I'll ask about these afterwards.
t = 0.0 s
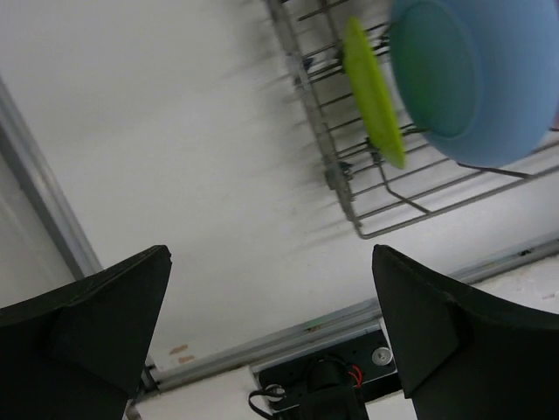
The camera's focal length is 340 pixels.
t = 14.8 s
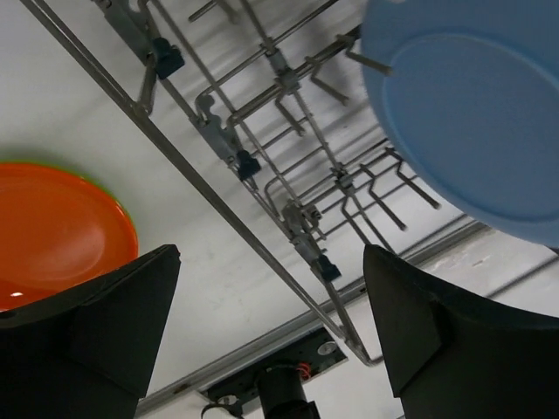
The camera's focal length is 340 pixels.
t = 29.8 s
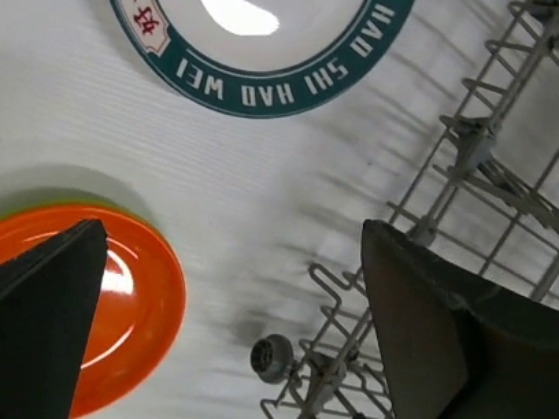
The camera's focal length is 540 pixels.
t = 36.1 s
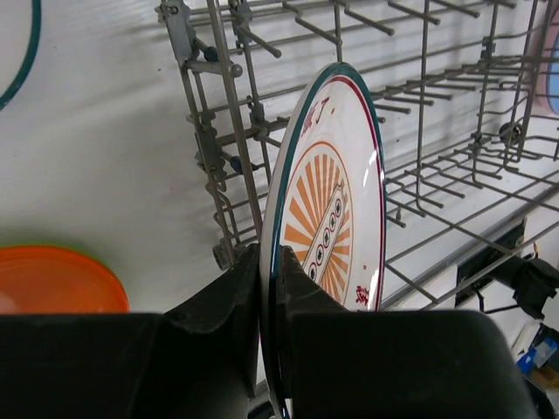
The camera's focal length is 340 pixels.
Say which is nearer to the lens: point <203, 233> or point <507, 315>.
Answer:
point <203, 233>
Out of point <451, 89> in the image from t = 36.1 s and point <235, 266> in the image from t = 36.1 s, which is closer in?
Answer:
point <235, 266> in the image from t = 36.1 s
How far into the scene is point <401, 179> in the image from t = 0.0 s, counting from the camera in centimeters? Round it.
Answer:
45
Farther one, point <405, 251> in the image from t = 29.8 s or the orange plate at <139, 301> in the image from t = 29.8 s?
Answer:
orange plate at <139, 301> in the image from t = 29.8 s
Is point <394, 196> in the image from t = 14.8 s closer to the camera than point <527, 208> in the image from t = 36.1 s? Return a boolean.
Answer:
true
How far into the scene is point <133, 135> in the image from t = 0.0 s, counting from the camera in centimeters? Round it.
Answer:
44
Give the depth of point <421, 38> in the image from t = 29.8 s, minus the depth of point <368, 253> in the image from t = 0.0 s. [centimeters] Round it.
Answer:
-10
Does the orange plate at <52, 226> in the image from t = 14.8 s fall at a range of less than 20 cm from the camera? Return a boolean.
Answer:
false
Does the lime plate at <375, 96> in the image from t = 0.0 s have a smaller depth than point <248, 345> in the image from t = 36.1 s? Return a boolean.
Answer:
false
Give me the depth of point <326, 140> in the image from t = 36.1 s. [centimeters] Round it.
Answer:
18
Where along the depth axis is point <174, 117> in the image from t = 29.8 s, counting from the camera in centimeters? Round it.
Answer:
31
